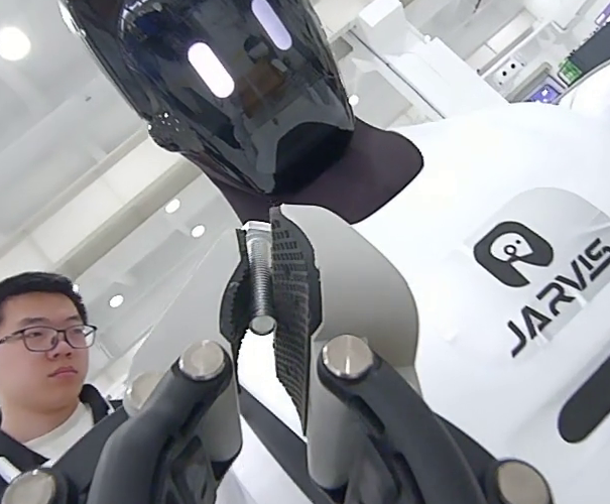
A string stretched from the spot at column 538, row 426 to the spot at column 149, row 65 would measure 29.3 centimetres.
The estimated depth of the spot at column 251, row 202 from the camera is 37.4 centimetres.
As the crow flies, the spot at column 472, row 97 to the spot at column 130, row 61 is 423.9 centimetres.
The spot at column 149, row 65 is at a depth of 29.8 centimetres.
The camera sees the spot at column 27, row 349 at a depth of 72.5 centimetres.
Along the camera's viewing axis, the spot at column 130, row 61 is 29.6 centimetres out.
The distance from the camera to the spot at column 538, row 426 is 21.3 centimetres.
